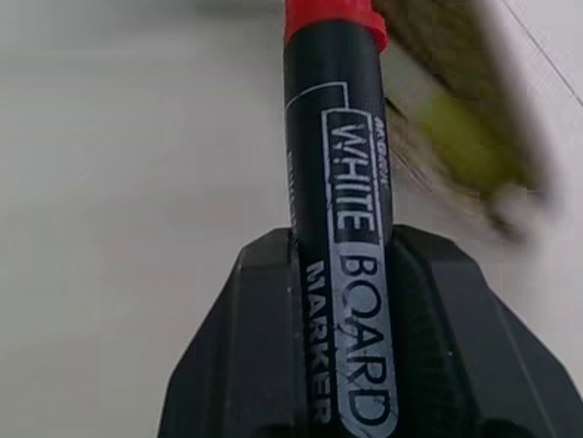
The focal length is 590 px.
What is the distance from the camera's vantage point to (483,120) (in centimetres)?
20.2

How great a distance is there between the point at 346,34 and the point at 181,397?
6.5 cm

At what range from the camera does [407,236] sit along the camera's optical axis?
0.09 meters

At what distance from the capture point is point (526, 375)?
0.06m

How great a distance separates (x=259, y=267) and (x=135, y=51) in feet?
0.49

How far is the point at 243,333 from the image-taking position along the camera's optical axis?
0.06m

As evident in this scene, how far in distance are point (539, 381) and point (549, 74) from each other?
28.4cm

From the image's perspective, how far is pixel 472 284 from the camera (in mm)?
71

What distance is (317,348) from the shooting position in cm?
7.5

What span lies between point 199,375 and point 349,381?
0.78 inches

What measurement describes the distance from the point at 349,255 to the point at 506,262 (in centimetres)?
14.7

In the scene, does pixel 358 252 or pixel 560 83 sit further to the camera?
pixel 560 83

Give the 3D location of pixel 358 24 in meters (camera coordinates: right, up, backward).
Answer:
(0.012, 0.033, -0.100)

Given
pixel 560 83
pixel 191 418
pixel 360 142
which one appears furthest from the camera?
pixel 560 83

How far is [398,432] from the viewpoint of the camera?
0.07 metres

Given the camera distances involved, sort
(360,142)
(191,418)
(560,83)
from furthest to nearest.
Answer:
(560,83) > (360,142) > (191,418)

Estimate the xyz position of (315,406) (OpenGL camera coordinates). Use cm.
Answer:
(0.3, -2.3, -7.1)

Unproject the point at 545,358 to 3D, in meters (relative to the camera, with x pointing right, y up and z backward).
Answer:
(0.027, -0.015, -0.063)

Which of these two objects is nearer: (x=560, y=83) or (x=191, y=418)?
(x=191, y=418)

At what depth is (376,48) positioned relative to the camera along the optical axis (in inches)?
4.05

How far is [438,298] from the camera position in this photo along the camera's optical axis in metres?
0.07
